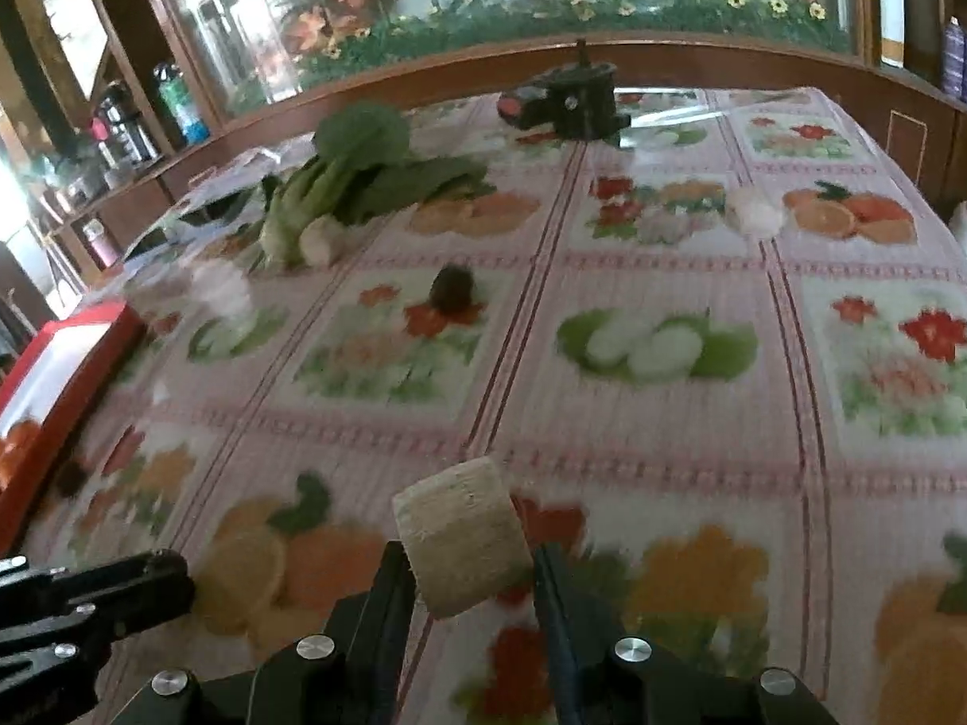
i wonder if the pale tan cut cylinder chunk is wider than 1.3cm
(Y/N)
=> Y
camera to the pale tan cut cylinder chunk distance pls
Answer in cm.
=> 11.4cm
